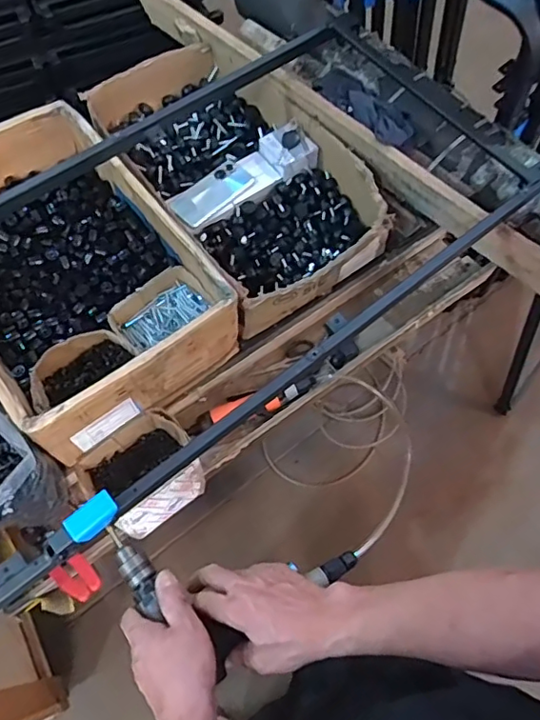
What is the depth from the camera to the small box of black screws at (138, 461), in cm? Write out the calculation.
Edges: (84, 498), (179, 425)
Actual size across the line of sight ≈ 18.1 cm
Size in the image = √((179 − 84)² + (498 − 425)²) = 120 px
Focal length ≈ 550 px
Distance from the camera = focal length × actual size ÷ size in the image = 550 × 18.1 ÷ 120 = 83.0 cm
